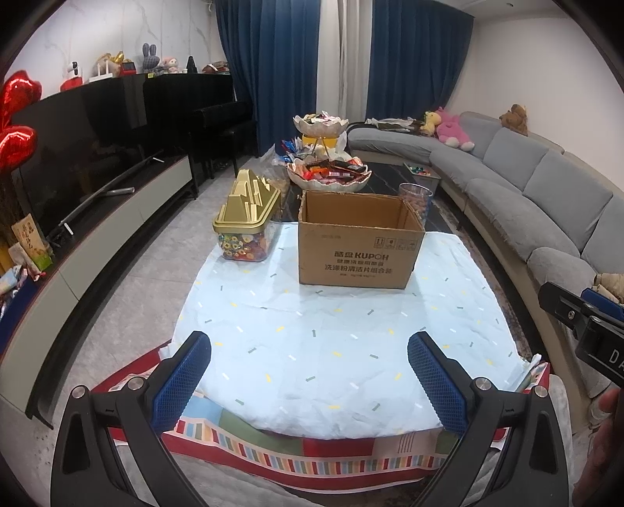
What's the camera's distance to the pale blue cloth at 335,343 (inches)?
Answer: 15.7in.
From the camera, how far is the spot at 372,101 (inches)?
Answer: 88.0in.
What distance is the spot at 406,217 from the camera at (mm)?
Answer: 493mm.
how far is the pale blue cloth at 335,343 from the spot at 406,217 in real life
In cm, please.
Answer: 31.0cm.
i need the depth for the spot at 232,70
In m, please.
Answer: 2.017m.
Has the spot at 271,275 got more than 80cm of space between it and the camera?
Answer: No.
